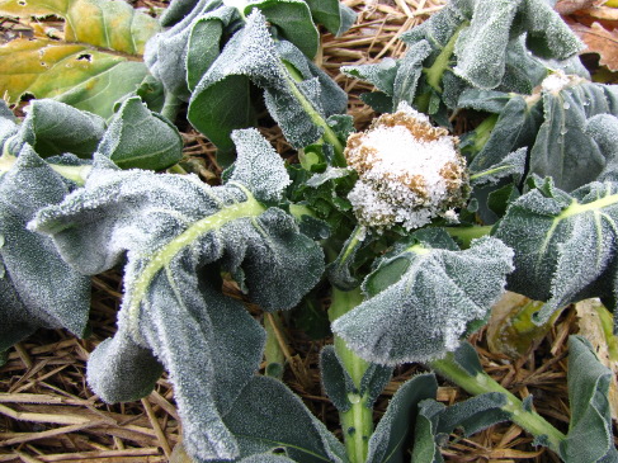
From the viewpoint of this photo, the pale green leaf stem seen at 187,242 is 72.0 centimeters away.
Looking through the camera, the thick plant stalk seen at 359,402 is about 83.4 centimeters away.
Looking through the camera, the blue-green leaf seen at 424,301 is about 71.6 centimeters away.
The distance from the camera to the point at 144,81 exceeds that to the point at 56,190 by 19.5 centimeters.
